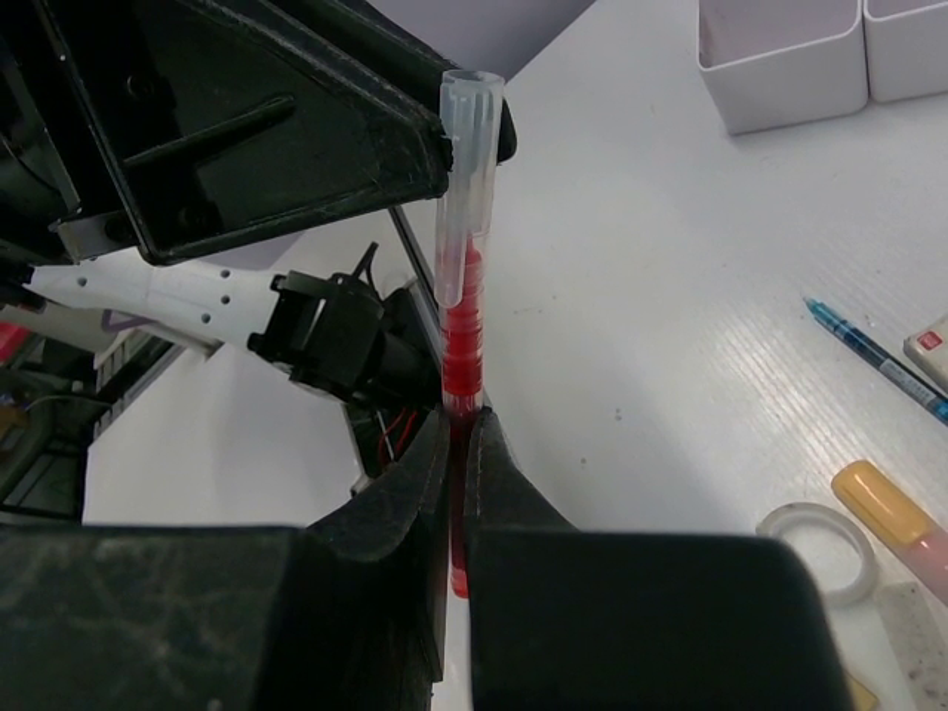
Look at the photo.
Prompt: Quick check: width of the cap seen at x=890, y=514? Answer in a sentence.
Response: A gripper closing on the cap seen at x=890, y=514 needs an opening of about 2.4 centimetres.

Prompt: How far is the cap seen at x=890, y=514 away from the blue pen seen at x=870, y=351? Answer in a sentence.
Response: Between the cap seen at x=890, y=514 and the blue pen seen at x=870, y=351, the distance is 9.1 centimetres.

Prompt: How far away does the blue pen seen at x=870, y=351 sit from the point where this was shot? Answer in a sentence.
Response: The range from the camera to the blue pen seen at x=870, y=351 is 32.4 centimetres.

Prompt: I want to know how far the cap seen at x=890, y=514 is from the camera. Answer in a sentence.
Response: As far as I can tell, the cap seen at x=890, y=514 is 28.3 centimetres from the camera.

